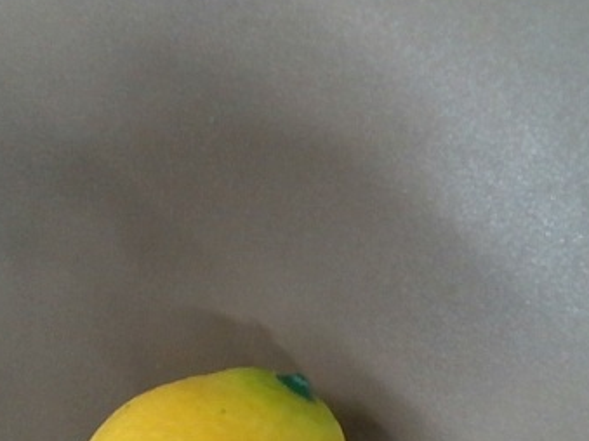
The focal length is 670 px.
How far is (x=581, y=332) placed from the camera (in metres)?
0.156

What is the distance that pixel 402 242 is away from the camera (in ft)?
0.514

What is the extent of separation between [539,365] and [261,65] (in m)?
0.093

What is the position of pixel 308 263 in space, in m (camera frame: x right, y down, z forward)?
(0.003, 0.010, 0.159)

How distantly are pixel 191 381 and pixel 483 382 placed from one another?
70mm

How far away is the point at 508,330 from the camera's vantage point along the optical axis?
0.516 feet

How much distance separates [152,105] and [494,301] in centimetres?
9.1

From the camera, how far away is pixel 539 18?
5.91 inches

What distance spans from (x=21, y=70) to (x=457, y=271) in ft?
0.370

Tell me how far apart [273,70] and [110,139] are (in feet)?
0.137

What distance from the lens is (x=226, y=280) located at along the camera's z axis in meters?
0.161

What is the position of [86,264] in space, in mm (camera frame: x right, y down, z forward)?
(-52, 11, 163)

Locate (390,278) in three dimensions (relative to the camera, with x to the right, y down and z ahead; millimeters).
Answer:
(22, 14, 158)

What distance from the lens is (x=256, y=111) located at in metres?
0.156

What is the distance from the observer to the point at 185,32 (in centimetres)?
15.5

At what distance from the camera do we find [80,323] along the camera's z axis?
16.4 cm

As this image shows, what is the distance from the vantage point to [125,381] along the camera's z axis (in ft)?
0.541

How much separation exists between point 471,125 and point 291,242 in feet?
0.155
